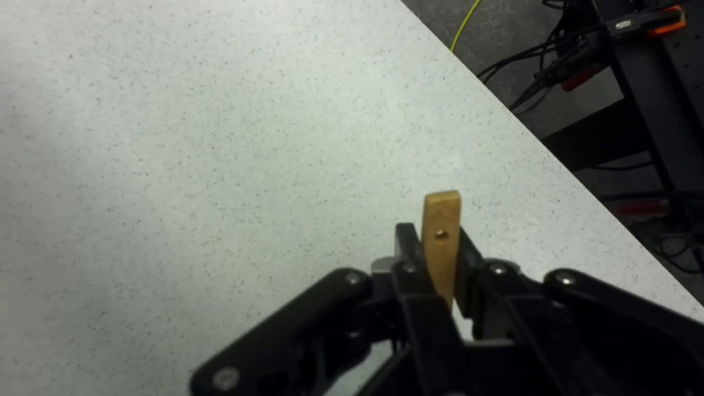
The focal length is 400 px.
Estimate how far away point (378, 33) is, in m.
0.315
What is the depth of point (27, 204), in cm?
29.2
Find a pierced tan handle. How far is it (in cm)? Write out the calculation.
Pixel: (443, 202)
Opposite edges: (424, 248), (457, 250)
Span in the image = sqrt((457 - 424)^2 + (250 - 248)^2) = 33 px
Physical span: about 1.2 cm
Depth = focal length * physical span / span in the image = 400 * 1.2 / 33 = 14.5 cm
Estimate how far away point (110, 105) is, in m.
0.301
